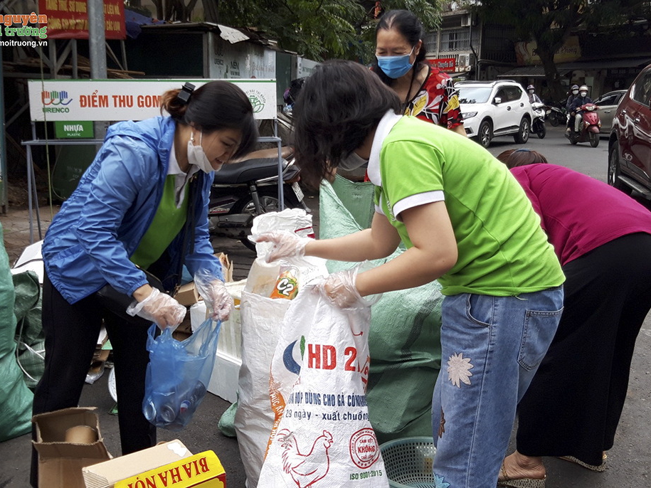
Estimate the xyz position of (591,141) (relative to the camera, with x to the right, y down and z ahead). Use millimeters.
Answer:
(5895, -2262, 14576)

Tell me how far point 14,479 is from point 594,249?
2213 mm

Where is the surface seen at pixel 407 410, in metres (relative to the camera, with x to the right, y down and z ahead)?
(0.30, 0.60, 2.40)

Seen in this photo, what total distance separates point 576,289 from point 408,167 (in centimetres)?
109

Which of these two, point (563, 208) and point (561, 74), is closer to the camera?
point (563, 208)

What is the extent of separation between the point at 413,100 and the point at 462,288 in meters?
1.87

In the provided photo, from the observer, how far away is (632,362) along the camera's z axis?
3550mm

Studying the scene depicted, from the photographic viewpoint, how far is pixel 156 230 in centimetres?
208

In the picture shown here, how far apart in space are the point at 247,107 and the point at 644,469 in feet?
6.73

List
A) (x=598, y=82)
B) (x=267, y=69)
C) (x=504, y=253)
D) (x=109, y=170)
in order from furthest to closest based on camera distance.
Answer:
(x=598, y=82) > (x=267, y=69) > (x=109, y=170) > (x=504, y=253)

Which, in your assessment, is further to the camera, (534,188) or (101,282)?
(534,188)

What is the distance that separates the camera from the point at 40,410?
2100 millimetres

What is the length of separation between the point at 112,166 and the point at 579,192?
1.53 meters

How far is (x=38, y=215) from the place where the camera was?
4989mm

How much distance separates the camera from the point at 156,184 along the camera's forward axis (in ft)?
6.39

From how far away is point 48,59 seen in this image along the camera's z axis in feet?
25.1

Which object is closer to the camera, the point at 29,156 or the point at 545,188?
the point at 545,188

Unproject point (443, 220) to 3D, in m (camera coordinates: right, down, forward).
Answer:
(0.25, -0.05, 1.42)

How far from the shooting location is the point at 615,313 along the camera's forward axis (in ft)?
7.26

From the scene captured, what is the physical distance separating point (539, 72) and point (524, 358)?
29.5 metres

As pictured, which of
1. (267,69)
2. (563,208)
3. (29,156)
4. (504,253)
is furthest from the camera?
(267,69)

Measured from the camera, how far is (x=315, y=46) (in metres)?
12.0

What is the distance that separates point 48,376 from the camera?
2076 mm
